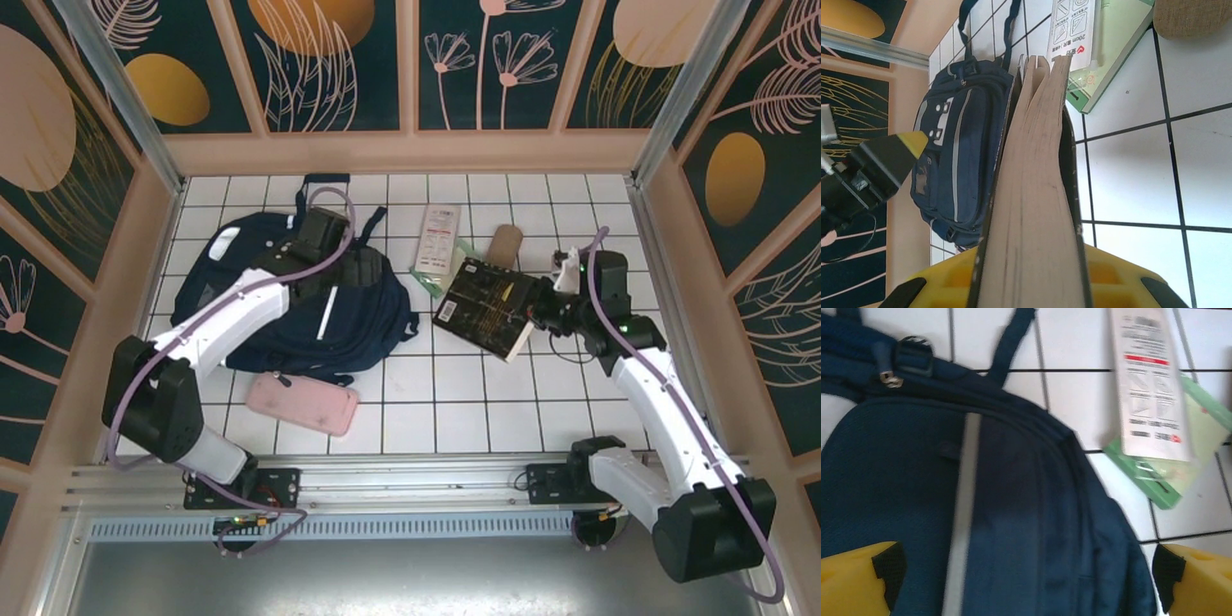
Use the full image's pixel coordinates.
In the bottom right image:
approach-axis distance from the fingertips to the packet located at x=1148, y=378: 23.0 cm.
sideways move to the student bag located at x=982, y=520: Left: 3.0 cm.
the student bag located at x=982, y=520 forward offset from the jaw tips along the gripper's axis: 6.1 cm.
TCP correction for the packet located at x=1148, y=378: Right: 13.7 cm, then up: 3.1 cm.
